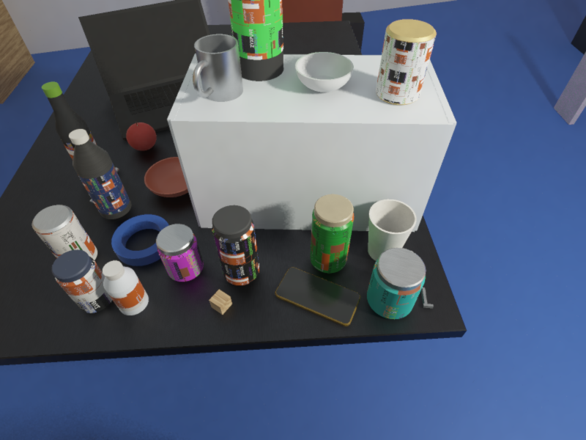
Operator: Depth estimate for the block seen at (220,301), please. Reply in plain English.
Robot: Relative to the camera, the block seen at (220,301) sits at a depth of 668 mm.
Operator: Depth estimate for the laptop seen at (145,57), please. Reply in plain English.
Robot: Relative to the camera, the laptop seen at (145,57) sits at a depth of 1144 mm.
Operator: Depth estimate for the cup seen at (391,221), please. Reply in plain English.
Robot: Relative to the camera, the cup seen at (391,221) sits at a depth of 748 mm.
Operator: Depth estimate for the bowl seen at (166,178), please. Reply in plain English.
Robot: Relative to the camera, the bowl seen at (166,178) sits at a depth of 908 mm.
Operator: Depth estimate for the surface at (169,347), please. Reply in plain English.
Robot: Relative to the camera, the surface at (169,347) sits at a depth of 642 mm.
